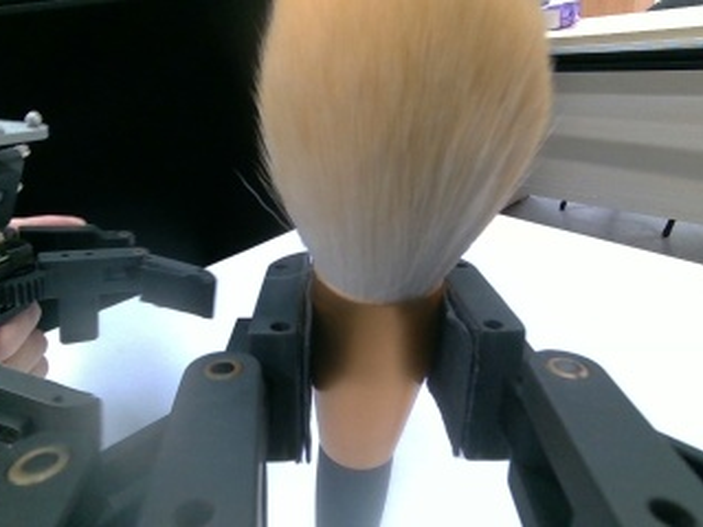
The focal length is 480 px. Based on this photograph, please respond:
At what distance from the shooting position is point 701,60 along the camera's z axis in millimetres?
888

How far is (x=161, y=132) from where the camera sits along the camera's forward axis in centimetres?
122.5

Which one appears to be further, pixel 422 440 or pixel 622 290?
pixel 622 290

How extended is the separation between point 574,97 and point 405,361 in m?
1.577

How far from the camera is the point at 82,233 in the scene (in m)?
0.230

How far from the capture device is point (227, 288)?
18.28 inches

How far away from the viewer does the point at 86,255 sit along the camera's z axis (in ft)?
0.703

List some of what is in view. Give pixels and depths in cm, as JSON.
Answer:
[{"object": "large brush", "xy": [398, 141], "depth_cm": 5.9}]

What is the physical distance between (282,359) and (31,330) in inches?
7.54

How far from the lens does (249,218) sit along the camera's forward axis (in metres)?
1.494

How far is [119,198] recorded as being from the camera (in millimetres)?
1198

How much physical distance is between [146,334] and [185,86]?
1.020 meters

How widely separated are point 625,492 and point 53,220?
0.871ft

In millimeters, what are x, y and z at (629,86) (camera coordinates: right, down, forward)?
(746, -477, 1318)

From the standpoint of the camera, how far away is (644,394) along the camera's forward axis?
28.5 centimetres

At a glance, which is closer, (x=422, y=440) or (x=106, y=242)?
(x=106, y=242)

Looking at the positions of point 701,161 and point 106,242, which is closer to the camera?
point 106,242

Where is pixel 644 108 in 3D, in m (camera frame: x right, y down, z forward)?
(0.786, -0.417, 1.317)
